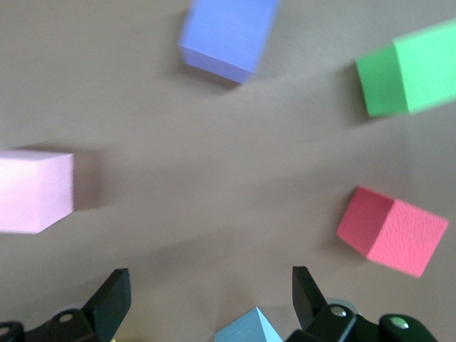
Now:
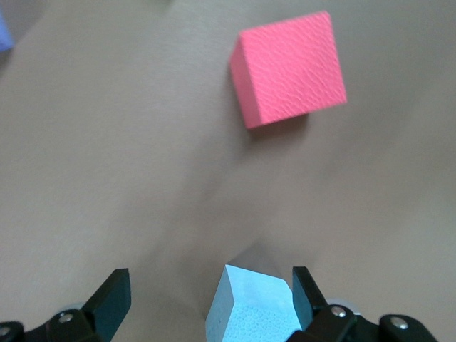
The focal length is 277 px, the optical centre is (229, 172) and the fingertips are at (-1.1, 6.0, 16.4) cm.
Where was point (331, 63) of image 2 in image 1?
[428, 251]
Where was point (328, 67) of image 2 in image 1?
[425, 251]
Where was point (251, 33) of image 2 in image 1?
[401, 205]
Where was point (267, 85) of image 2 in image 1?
[386, 238]
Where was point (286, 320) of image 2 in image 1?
out of view
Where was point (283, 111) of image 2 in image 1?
[382, 259]
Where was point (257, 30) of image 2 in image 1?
[405, 205]
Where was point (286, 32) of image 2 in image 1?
[418, 217]
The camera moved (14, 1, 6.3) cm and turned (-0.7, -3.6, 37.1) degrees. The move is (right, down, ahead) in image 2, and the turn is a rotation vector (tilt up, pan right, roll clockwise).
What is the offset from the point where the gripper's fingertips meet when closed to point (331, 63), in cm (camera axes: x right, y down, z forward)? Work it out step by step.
Match in image 1: (428, 251)
Lens distortion: small
Without the rotation = (428, 251) rotated by (0.7, 3.6, -37.1) degrees = (462, 103)
Parallax in x = 462 − 331 = 131 px
Pixels from centre = 462 − 229 = 233 px
Depth = (focal length × move right − pixels from centre × move ahead) / parallax = (277 × 14 − 233 × 6.3) / 131 = (3878 − 1467.9) / 131 = 2410.1 / 131 = 18.4 cm
Right of the camera = (x − centre x) × depth / focal length = (331 − 229) × 18.4 / 277 = 6.8 cm
Down from the camera = (y − centre y) × depth / focal length = (63 − 172) × 18.4 / 277 = -7.2 cm
Offset = (right, down, depth) − fingertips = (6.8, -7.2, 18.4) − (-1.1, 6.0, 16.4) = (7.9, -13.2, 2.0) cm
Between the fingers? no
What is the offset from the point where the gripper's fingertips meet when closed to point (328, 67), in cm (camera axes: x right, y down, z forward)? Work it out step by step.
Match in image 1: (425, 251)
Lens distortion: small
Without the rotation = (425, 251) rotated by (0.7, 3.6, -37.1) degrees = (459, 105)
Parallax in x = 459 − 328 = 131 px
Pixels from centre = 459 − 229 = 230 px
Depth = (focal length × move right − pixels from centre × move ahead) / parallax = (277 × 14 − 230 × 6.3) / 131 = (3878 − 1449) / 131 = 2429 / 131 = 18.5 cm
Right of the camera = (x − centre x) × depth / focal length = (328 − 229) × 18.5 / 277 = 6.6 cm
Down from the camera = (y − centre y) × depth / focal length = (67 − 172) × 18.5 / 277 = -7.0 cm
Offset = (right, down, depth) − fingertips = (6.6, -7.0, 18.5) − (-1.1, 6.0, 16.4) = (7.7, -13.0, 2.1) cm
Between the fingers? no
